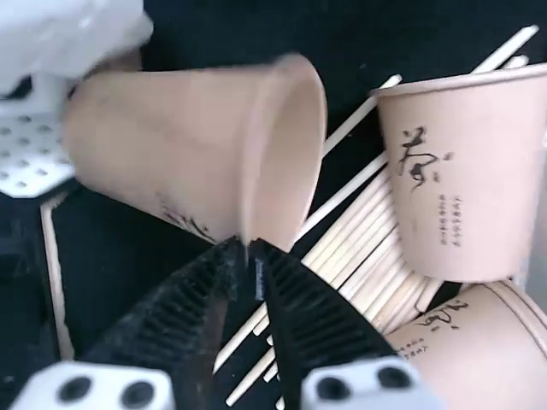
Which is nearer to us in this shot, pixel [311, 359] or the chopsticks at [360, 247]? Pixel [311, 359]
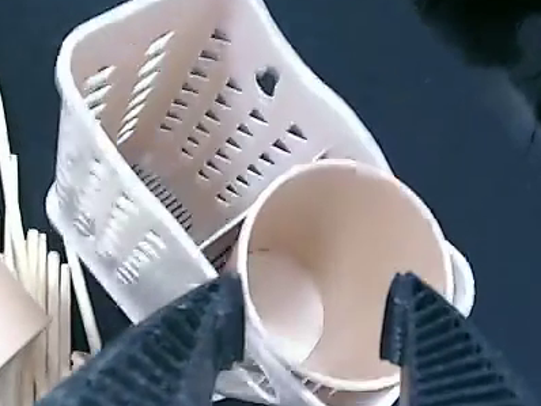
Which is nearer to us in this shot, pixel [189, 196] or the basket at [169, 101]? The basket at [169, 101]
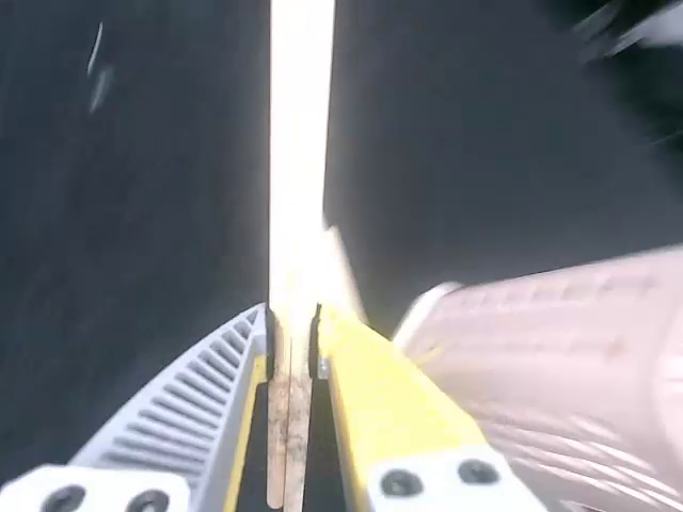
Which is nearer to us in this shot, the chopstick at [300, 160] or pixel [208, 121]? The chopstick at [300, 160]
